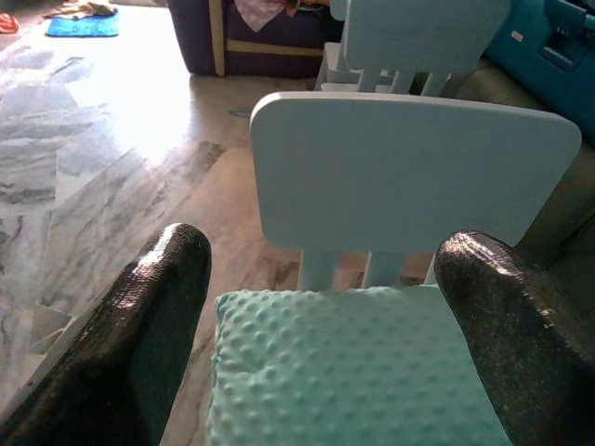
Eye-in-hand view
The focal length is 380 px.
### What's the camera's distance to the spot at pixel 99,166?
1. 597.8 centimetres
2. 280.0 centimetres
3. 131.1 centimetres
3.

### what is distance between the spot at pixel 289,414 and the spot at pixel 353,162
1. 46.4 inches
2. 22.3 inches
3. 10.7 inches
3.

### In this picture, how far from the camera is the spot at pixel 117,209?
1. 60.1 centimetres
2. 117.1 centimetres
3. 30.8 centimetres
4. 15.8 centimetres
2.

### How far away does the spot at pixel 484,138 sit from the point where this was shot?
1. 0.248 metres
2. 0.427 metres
2.

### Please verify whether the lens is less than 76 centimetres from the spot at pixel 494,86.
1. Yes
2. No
2.

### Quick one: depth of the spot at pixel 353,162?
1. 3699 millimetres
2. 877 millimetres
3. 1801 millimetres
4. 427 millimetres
4.

